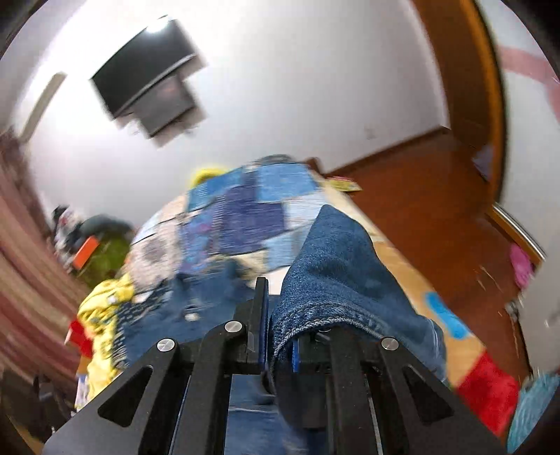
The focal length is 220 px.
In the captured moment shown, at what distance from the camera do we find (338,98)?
126.8 centimetres

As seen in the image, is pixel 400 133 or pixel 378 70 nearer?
pixel 378 70

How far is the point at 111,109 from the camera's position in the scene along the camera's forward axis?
102.6 centimetres

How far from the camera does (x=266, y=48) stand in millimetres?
1019

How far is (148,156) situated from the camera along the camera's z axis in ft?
4.446

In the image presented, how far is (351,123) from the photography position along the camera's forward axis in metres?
1.386

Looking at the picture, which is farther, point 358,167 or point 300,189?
point 358,167

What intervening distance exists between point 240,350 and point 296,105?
1528mm

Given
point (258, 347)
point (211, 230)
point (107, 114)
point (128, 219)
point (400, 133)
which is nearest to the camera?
point (258, 347)

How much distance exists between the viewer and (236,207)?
2.263ft

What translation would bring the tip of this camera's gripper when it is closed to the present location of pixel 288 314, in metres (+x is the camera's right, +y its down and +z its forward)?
(0.005, -0.003, -0.044)

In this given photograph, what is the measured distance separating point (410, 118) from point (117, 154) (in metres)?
2.377

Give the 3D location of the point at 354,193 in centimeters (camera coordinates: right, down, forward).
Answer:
(56.3, -26.7, 141.0)

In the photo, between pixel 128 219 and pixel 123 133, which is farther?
pixel 128 219

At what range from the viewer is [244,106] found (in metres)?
1.257

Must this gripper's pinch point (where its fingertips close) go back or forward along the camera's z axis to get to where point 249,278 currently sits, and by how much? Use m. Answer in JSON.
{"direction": "forward", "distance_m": 0.354}

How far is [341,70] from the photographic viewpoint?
1132 mm

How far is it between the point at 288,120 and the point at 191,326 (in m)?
1.382

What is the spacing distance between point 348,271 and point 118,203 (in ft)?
6.513

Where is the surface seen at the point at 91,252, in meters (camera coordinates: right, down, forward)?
(-1.407, 0.153, 1.238)

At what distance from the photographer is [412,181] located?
1.215 m

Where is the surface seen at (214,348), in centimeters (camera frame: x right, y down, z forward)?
(-2.0, 4.0, 6.6)

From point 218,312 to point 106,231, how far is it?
163.3cm

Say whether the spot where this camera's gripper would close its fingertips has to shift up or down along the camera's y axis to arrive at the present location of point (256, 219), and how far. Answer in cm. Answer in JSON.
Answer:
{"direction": "up", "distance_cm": 7.6}

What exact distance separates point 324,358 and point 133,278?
2.825 ft

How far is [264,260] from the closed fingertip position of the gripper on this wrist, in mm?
396

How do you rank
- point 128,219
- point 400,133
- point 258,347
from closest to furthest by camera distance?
point 258,347 < point 400,133 < point 128,219
